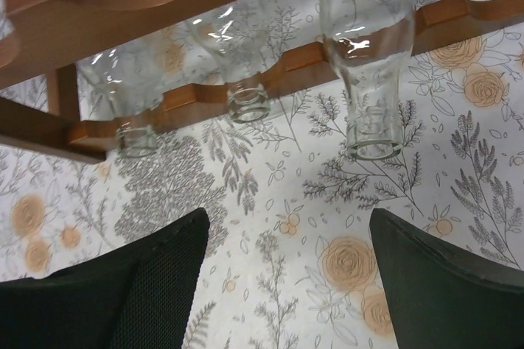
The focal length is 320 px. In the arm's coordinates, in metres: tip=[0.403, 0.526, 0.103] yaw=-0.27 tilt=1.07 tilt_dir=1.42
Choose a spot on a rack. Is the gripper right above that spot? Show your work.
Rack: at (118, 18)
Going straight down, the gripper lands at: (319, 222)
Gap right in the picture: about -0.071 m
Gap up in the picture: about 0.088 m
Picture right, in the arm's axes = (cos(yaw), sin(yaw)) = (cos(-0.27), sin(-0.27)) = (0.964, -0.267)
Picture up, in the arm's axes = (-sin(yaw), cos(yaw)) = (0.267, 0.964)
Move = gap right * picture right + gap up * picture up = -0.071 * (0.964, -0.267) + 0.088 * (0.267, 0.964) = (-0.045, 0.104) m
Target = tip + move = (0.403, 0.526) + (-0.045, 0.104) = (0.358, 0.630) m
Distance to move = sqrt((-0.045)^2 + 0.104^2) = 0.113 m
Lined up (within 0.02 m)? 0.113 >= 0.02, so no
